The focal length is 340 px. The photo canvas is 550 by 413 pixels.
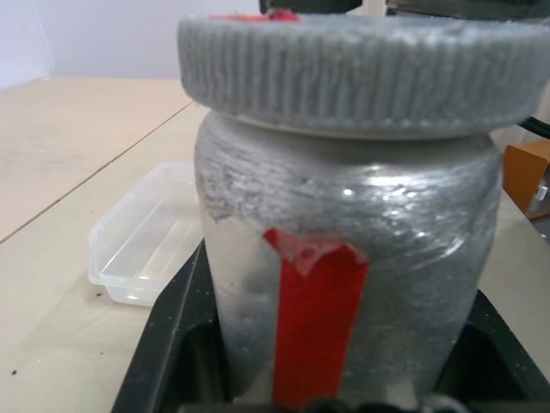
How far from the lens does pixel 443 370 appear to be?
2.52 inches

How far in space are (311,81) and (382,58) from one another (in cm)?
1.0

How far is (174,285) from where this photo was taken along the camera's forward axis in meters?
0.067

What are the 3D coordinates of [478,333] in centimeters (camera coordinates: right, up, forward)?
(3.7, -2.3, 6.1)

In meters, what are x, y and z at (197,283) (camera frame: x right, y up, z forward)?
(-0.015, -0.015, 0.066)

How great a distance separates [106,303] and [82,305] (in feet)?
0.049

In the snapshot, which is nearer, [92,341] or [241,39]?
[241,39]

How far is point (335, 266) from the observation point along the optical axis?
0.056 m

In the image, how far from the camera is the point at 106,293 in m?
0.215

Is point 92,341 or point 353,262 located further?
point 92,341

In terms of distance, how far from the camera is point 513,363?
0.188 feet

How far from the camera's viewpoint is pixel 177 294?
0.065 metres

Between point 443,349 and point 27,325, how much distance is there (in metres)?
0.228

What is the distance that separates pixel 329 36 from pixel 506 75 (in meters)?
0.026

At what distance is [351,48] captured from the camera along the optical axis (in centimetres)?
4.6

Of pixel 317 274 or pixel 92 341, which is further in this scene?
pixel 92 341

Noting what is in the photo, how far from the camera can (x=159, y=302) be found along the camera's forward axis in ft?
0.207

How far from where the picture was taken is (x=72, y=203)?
0.311m

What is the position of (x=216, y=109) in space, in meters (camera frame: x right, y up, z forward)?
(-0.010, 0.017, 0.058)

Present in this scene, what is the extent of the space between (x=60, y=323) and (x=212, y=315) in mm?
186
